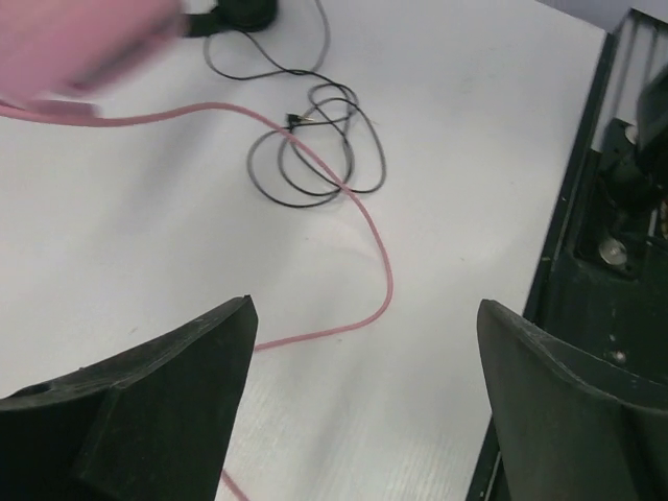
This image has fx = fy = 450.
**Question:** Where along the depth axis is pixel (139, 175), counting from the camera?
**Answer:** 17.6 in

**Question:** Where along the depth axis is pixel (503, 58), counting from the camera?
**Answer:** 21.2 in

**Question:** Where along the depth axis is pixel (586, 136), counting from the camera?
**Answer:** 19.6 in

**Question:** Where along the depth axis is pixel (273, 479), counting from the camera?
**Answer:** 13.6 in

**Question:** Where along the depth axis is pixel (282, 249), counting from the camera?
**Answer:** 16.7 in

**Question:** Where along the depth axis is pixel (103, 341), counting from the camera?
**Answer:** 15.1 in

